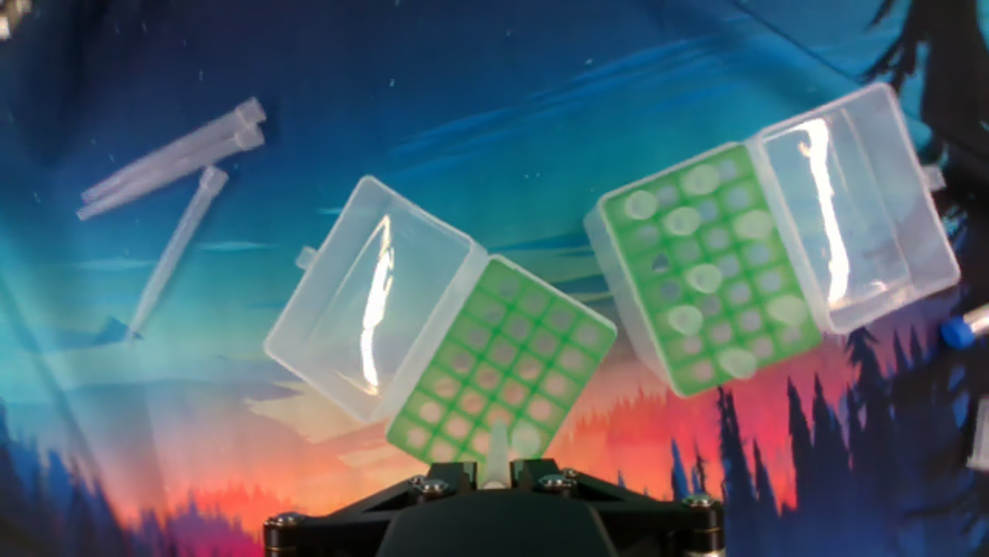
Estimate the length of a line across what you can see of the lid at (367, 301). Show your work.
Physical size: about 15.7 cm
Opposite edges: (315, 386), (424, 212)
Size in pixels = sqrt((424 - 315)^2 + (386 - 212)^2) = 205 px
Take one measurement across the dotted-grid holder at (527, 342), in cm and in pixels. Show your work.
Physical size: about 8.2 cm
Opposite edges: (440, 346), (563, 420)
Size in pixels = sqrt((563 - 440)^2 + (420 - 346)^2) = 144 px
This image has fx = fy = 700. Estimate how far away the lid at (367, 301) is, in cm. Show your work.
Distance = focal length * physical size / size in pixels = 700 * 15.7 / 205 = 53.6 cm
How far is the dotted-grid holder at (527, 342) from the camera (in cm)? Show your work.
Distance = focal length * physical size / size in pixels = 700 * 8.2 / 144 = 39.9 cm
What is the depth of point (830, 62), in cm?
51.8
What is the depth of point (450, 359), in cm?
39.7
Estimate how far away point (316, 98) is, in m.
0.522
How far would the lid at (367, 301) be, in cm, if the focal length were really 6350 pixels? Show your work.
Distance = focal length * physical size / size in pixels = 6350 * 15.7 / 205 = 486.3 cm
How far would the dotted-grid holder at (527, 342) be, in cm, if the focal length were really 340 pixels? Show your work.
Distance = focal length * physical size / size in pixels = 340 * 8.2 / 144 = 19.4 cm
